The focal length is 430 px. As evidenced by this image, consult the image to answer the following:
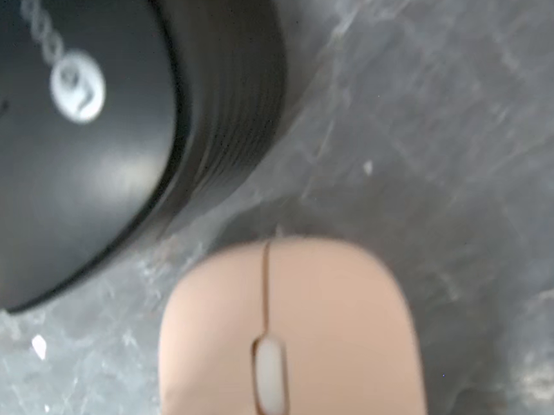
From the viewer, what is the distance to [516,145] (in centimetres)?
8.5

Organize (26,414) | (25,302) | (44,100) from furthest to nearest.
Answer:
(26,414)
(25,302)
(44,100)

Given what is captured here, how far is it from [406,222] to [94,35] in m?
0.065

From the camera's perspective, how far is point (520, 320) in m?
0.086

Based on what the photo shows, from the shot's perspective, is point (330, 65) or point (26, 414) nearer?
point (330, 65)

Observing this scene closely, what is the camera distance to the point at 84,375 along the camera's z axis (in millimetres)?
119

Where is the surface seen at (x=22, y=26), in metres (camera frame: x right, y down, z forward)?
(-0.041, -0.027, 0.077)

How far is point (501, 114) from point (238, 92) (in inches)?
2.02

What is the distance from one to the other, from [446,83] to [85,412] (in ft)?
0.398

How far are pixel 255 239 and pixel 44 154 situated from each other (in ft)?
0.144

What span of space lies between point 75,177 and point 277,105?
3.8 centimetres

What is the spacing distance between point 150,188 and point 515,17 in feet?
0.242

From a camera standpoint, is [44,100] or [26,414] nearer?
[44,100]

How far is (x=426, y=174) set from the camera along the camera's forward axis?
8.9cm

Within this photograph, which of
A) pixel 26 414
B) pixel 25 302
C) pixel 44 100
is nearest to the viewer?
pixel 44 100

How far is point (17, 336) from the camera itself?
0.406 feet

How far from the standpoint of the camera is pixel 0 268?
9.6 cm

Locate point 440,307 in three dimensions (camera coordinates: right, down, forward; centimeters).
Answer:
(3.5, 2.0, 8.9)

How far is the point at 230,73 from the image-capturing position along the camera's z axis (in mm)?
76

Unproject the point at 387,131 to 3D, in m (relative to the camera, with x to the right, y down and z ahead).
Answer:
(0.023, -0.014, 0.090)

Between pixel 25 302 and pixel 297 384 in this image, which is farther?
pixel 25 302

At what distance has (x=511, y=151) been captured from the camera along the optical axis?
0.278 feet

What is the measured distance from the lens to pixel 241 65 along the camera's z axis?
77mm
